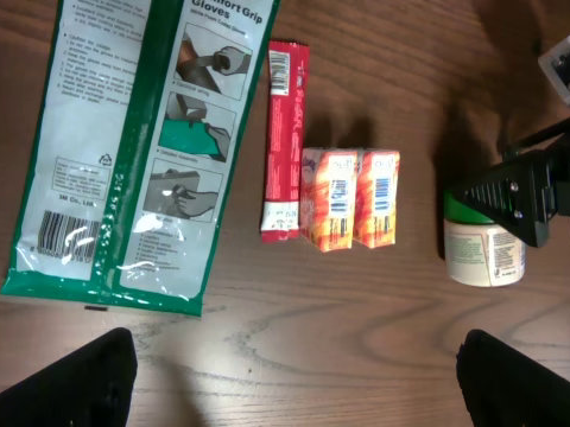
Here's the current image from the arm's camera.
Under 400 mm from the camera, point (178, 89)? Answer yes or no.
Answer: yes
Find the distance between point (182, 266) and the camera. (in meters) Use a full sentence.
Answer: Relative to the camera, point (182, 266) sits at a depth of 0.297 m.
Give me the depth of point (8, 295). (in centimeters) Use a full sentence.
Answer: From the lens, point (8, 295) is about 26.7 cm away.
